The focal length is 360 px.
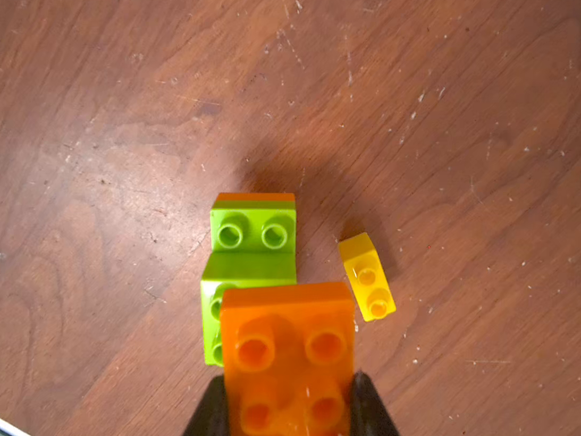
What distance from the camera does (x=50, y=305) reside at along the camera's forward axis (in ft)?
0.62

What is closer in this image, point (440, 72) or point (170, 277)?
point (440, 72)

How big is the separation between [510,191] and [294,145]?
0.11 metres

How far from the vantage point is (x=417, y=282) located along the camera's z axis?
18.6 centimetres

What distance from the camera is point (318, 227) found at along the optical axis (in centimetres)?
17.5

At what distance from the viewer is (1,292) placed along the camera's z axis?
185 millimetres

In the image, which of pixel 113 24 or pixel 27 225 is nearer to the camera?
pixel 113 24

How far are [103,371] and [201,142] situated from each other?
0.13 meters

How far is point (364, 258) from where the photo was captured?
0.523ft

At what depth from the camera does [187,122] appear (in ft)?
0.52

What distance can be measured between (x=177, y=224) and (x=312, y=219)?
0.214 ft

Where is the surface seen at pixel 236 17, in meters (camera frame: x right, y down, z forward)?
(-0.023, -0.078, 0.144)

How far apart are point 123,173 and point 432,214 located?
14.7cm

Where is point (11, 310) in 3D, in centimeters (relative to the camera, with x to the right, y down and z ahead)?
(-14.3, 4.4, 18.9)

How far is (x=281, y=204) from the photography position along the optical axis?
0.15 metres

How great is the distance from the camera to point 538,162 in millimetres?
166

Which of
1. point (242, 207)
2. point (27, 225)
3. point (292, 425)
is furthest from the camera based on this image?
point (27, 225)

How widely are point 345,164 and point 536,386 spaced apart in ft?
0.55

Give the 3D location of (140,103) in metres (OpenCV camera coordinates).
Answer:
(-0.066, -0.047, 0.155)

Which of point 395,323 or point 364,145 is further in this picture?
point 395,323

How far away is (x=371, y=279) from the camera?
160mm

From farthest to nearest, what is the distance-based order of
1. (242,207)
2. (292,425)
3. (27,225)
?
1. (27,225)
2. (242,207)
3. (292,425)

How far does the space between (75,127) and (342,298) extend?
0.14m
